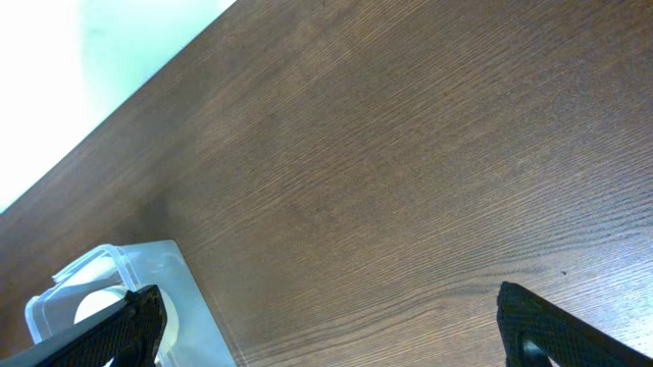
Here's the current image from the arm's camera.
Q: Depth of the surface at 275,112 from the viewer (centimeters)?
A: 39.0 centimeters.
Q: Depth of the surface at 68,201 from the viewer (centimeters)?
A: 52.9 centimeters.
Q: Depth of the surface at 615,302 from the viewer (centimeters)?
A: 27.7 centimeters.
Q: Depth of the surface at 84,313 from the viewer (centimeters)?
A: 41.5 centimeters.
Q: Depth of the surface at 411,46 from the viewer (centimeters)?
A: 33.3 centimeters.
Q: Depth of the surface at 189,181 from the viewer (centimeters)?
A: 43.8 centimeters.
